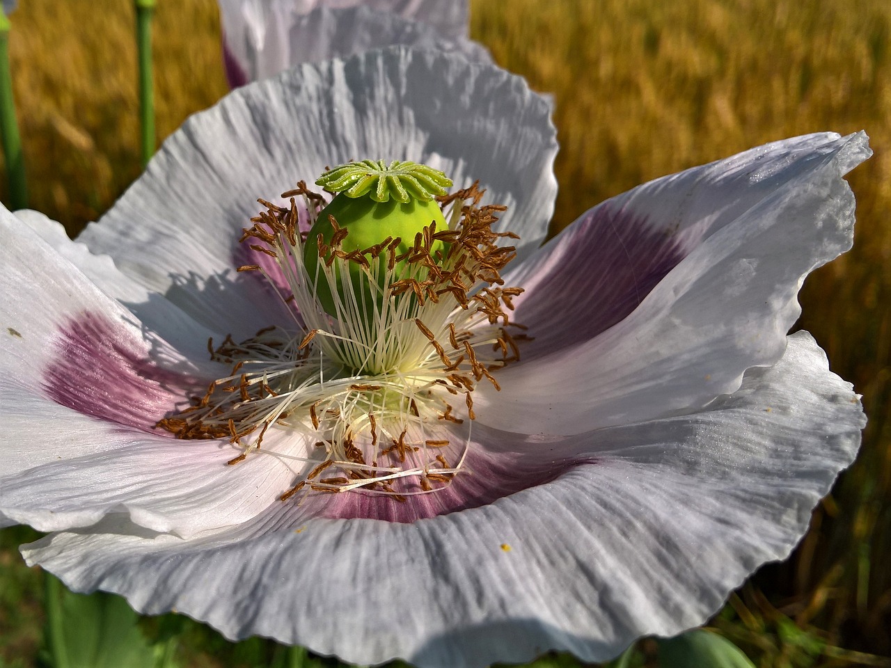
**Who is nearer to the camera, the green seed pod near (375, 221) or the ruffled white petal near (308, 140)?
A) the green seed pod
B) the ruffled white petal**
A

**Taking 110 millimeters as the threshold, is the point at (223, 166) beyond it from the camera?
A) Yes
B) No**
A

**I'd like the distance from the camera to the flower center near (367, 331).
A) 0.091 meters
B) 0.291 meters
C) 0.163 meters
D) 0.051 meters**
C

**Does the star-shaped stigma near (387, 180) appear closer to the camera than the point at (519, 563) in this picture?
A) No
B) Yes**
A

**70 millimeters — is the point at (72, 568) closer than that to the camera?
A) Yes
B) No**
B

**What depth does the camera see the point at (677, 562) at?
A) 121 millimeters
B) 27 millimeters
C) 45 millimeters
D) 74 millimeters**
A

